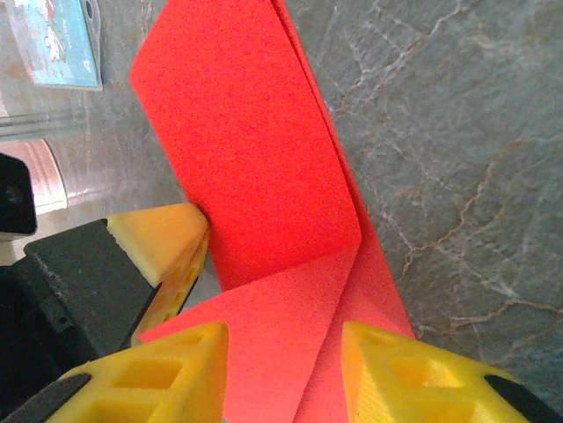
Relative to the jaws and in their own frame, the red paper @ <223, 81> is 2.2 centimeters to the left, 6.0 centimeters up and 5.9 centimeters forward.
